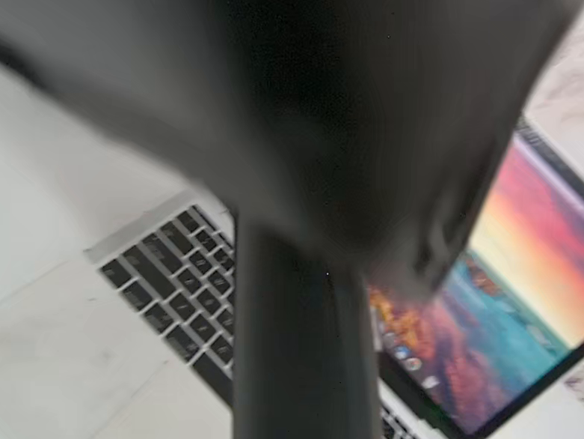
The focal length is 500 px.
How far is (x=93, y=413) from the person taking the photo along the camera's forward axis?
27.1cm

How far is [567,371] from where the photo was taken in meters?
0.372

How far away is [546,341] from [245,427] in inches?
14.63

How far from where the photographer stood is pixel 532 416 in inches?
20.23

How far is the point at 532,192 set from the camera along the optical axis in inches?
14.13

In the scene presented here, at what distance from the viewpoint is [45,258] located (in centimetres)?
30.9

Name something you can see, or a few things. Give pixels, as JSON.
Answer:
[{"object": "long black oval case", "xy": [303, 366]}]

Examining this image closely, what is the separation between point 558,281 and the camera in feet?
1.197

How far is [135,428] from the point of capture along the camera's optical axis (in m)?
0.278

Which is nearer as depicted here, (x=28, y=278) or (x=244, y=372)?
(x=244, y=372)

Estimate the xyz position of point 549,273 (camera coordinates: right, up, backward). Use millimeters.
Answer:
(190, -37, -365)

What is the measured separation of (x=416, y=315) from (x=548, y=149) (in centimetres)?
14.9

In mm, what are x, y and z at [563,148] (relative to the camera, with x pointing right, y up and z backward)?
(292, 70, -534)

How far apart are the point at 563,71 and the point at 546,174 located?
21.2 centimetres

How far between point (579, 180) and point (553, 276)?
67mm

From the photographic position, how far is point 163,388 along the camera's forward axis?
30.0 centimetres

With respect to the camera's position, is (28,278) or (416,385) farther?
(416,385)
